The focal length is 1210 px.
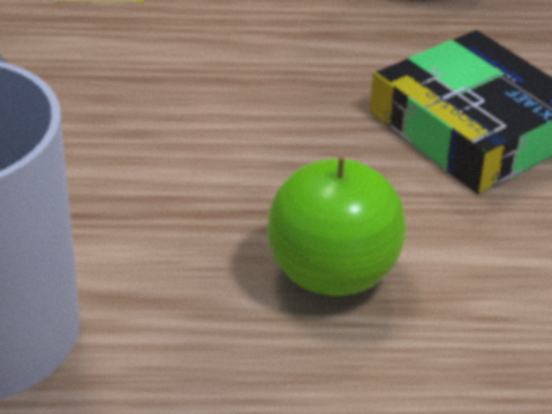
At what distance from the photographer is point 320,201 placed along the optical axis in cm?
49.9

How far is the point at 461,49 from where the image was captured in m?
0.64

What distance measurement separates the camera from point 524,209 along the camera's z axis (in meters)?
0.58

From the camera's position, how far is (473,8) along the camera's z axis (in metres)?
0.72

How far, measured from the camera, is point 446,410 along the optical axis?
48.5 cm

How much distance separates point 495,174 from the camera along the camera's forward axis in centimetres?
58.4

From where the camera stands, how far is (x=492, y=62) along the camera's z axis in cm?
62.6

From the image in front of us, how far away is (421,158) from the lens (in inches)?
23.91

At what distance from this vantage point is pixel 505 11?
71.9 centimetres
